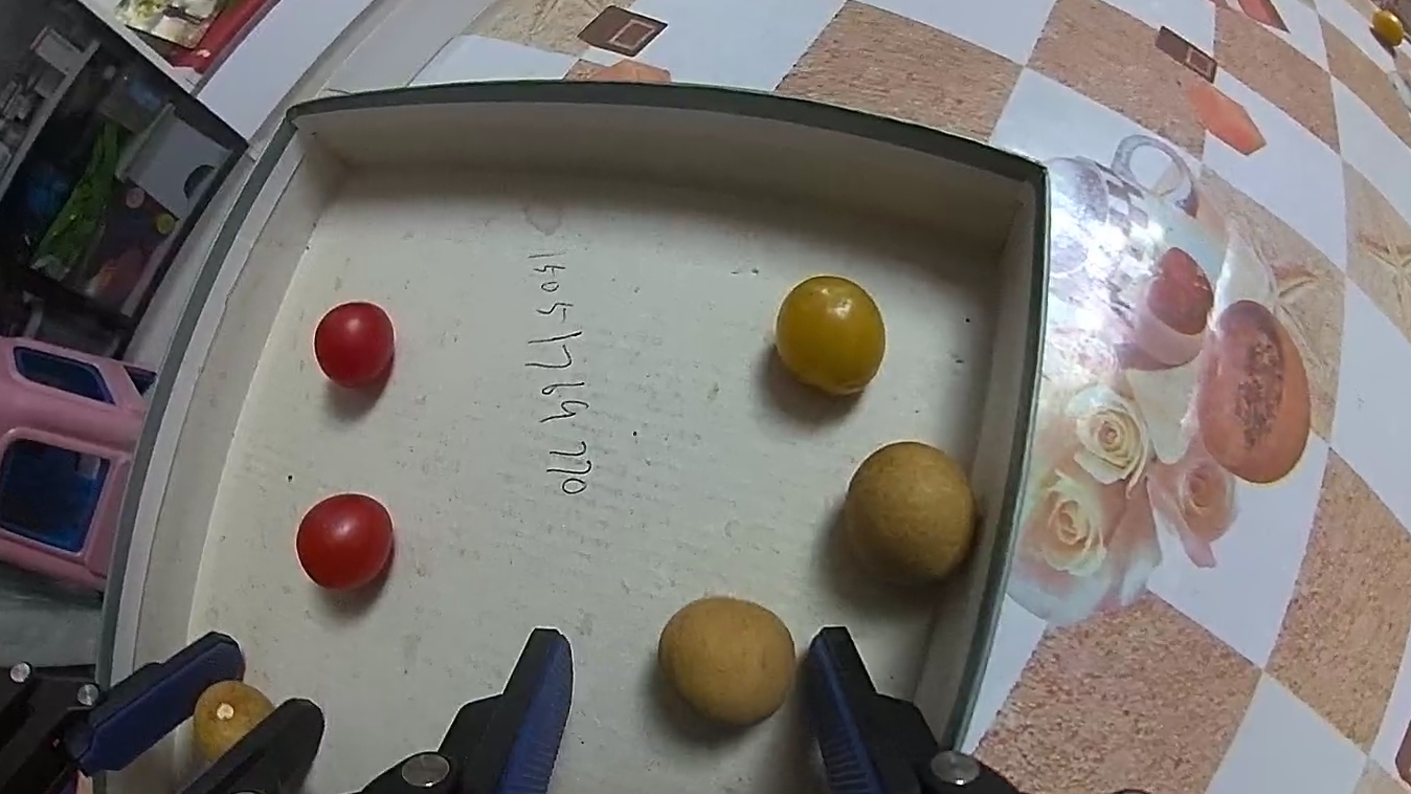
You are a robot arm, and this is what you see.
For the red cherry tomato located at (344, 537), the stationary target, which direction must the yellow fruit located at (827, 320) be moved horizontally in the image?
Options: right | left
left
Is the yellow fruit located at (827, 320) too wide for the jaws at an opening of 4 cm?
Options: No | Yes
No
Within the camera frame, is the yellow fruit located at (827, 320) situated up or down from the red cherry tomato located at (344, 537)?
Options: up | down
up
